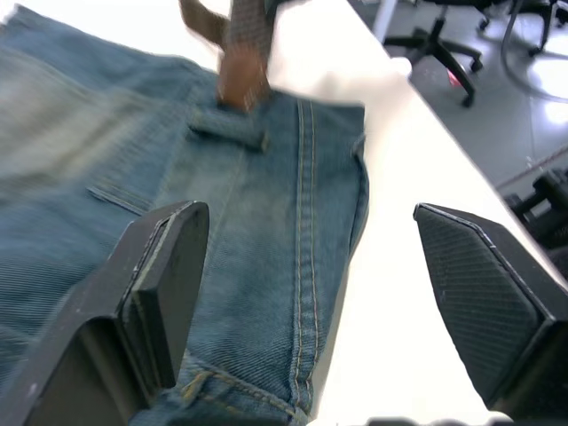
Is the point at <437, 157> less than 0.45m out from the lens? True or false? true
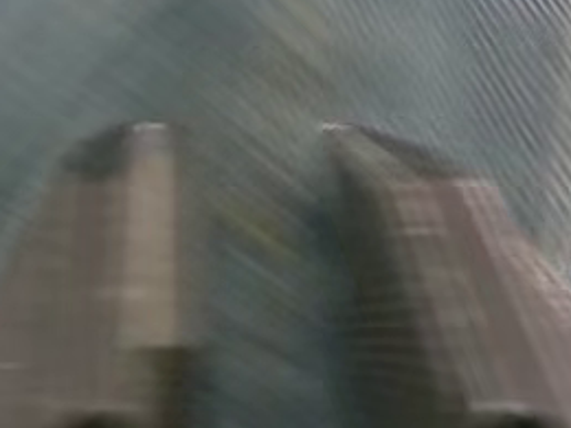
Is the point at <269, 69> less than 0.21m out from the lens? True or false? true
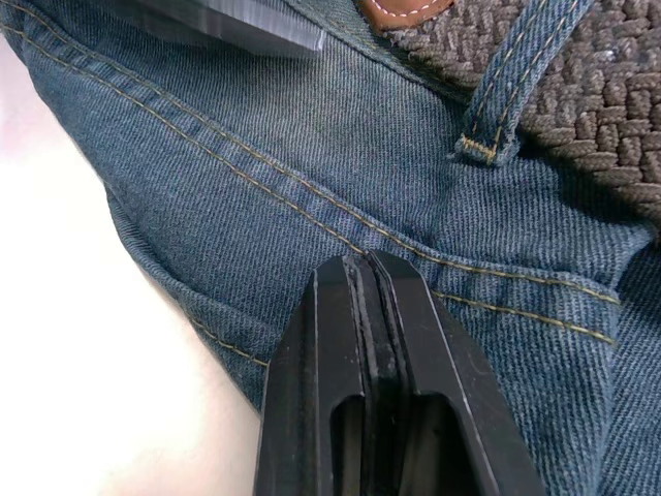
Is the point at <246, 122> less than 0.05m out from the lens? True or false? false
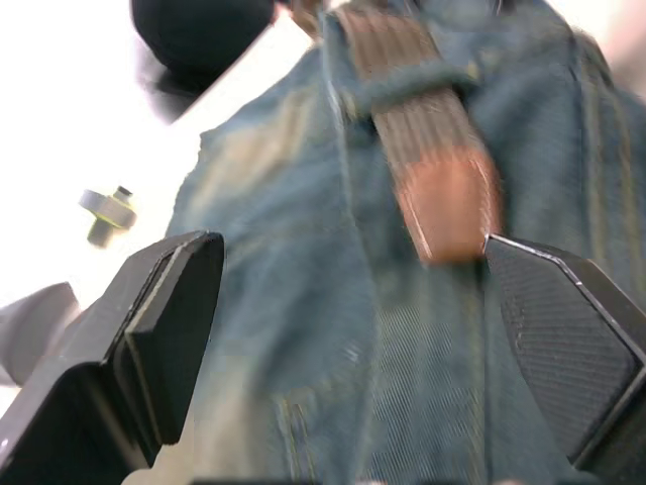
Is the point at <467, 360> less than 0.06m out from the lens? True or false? false
